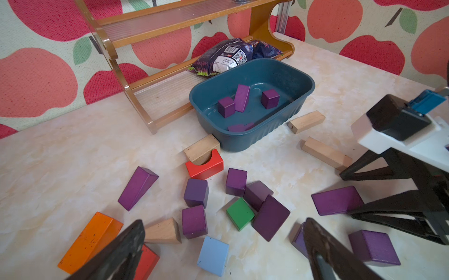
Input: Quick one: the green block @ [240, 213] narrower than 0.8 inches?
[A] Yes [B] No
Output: [B] No
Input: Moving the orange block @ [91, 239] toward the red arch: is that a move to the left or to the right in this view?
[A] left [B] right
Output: [B] right
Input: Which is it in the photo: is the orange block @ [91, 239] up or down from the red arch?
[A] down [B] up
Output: [A] down
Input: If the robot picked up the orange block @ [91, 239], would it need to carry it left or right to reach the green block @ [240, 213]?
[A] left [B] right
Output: [B] right
